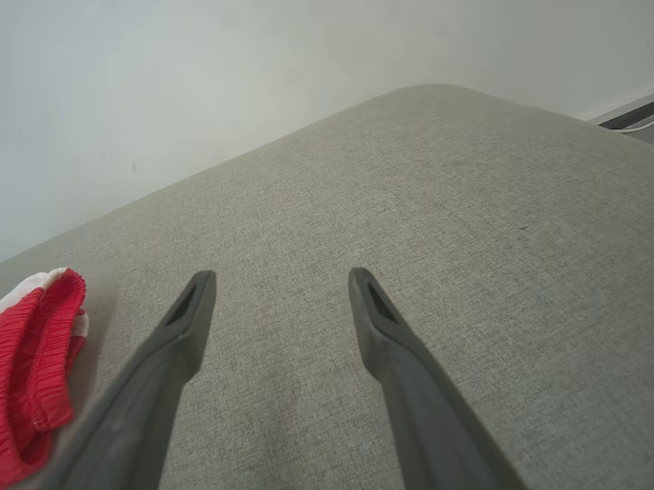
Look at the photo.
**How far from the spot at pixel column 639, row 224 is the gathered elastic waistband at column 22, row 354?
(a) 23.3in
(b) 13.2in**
(b) 13.2in

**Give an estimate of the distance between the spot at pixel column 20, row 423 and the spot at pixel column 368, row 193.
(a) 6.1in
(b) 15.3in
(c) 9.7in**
(c) 9.7in

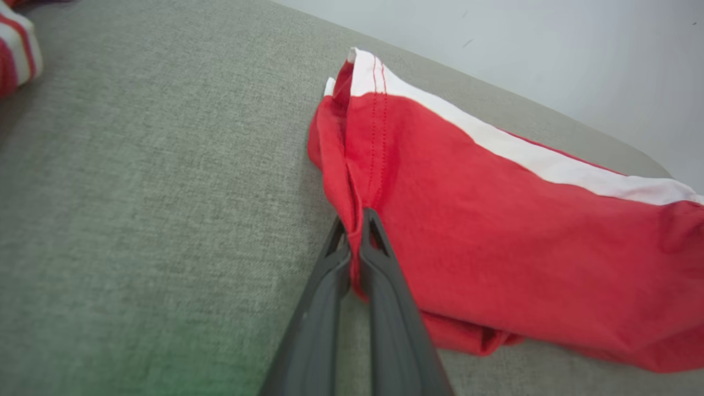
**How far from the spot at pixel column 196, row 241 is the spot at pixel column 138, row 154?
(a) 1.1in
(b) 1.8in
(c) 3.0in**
(b) 1.8in

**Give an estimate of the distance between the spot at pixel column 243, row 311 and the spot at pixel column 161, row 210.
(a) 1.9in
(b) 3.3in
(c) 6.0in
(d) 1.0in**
(a) 1.9in

